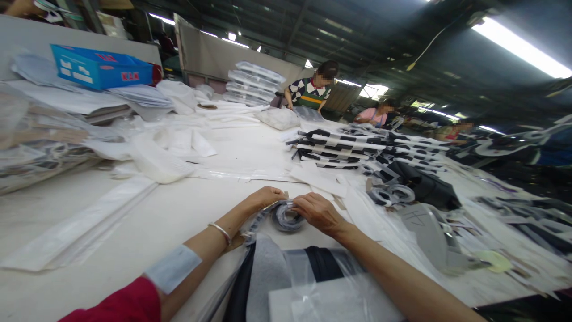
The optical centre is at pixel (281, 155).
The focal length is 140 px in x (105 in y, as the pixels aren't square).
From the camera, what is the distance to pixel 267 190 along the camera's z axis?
0.37 meters

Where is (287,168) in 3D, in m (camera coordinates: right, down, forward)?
(0.024, 0.071, 0.560)

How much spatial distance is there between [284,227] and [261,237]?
7.1cm

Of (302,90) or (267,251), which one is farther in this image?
(302,90)

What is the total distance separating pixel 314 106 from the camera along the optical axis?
149.8cm

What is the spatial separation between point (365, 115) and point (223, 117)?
1972 millimetres

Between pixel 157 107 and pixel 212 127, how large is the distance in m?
0.24

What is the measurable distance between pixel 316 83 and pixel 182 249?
67.60 inches

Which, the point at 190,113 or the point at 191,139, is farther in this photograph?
the point at 190,113

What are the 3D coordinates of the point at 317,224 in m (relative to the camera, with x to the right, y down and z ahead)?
(0.078, 0.206, 0.308)

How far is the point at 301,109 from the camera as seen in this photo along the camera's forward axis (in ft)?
4.74

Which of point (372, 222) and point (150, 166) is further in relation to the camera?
point (372, 222)

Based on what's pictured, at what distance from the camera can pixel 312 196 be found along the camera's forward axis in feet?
1.14

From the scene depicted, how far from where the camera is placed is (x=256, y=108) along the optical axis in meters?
1.07

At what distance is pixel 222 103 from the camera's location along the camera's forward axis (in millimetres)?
946

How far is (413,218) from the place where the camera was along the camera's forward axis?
0.47 metres

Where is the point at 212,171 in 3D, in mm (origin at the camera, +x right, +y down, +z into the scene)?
(-234, 70, 463)

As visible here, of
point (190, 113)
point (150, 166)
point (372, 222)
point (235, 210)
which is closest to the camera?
point (235, 210)

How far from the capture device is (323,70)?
3.676 feet

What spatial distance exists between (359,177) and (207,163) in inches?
27.17

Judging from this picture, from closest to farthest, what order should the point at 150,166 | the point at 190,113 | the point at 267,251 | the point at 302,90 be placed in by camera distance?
the point at 267,251
the point at 150,166
the point at 190,113
the point at 302,90

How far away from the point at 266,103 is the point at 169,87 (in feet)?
2.08

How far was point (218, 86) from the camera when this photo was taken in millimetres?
1808
